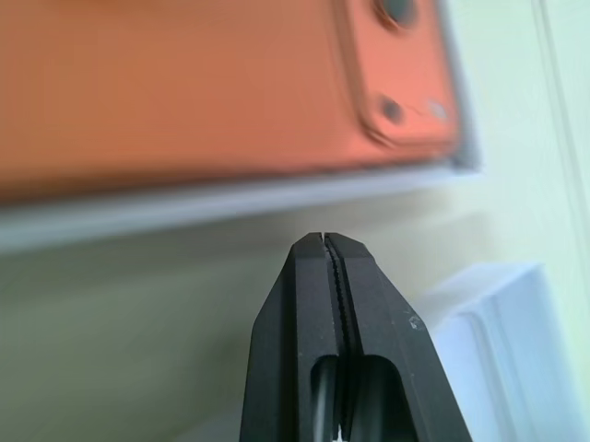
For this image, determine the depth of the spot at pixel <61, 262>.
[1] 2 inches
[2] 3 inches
2
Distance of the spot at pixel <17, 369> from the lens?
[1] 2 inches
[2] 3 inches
2
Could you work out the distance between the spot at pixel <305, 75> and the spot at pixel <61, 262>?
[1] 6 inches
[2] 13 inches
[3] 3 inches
3
